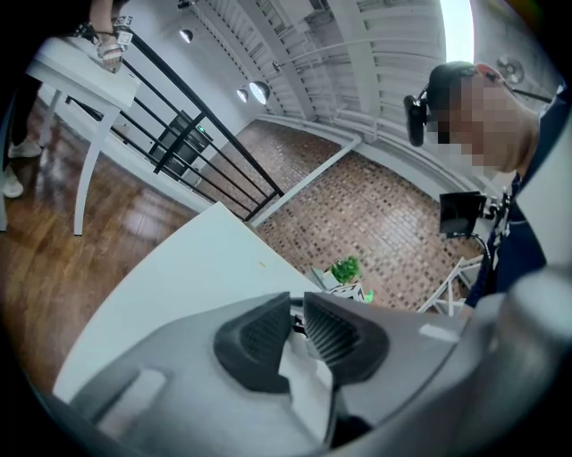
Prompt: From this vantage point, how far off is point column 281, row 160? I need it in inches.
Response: 103.4 inches.

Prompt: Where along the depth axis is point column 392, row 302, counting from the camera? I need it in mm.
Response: 1019 millimeters.

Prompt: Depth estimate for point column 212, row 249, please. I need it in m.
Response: 0.256 meters.

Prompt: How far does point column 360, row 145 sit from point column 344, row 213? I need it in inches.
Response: 52.4 inches.

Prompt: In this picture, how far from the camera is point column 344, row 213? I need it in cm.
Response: 160.4 centimeters.

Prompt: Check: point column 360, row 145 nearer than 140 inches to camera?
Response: Yes.

